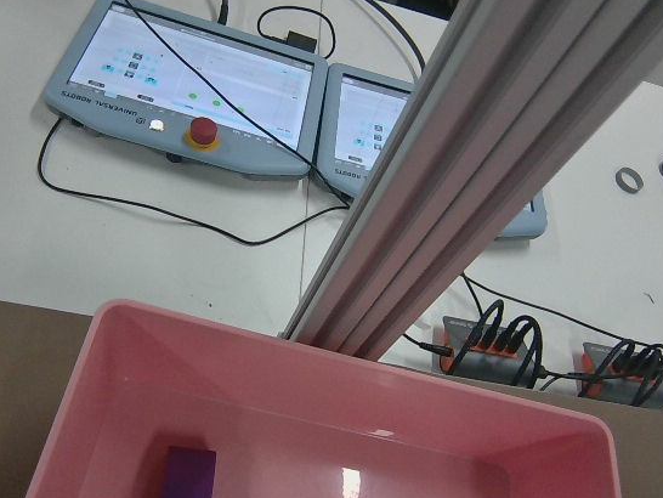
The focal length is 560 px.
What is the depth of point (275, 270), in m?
0.604
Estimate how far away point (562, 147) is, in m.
0.213
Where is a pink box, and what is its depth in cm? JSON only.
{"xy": [391, 473], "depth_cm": 40.9}
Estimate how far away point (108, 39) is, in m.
0.667
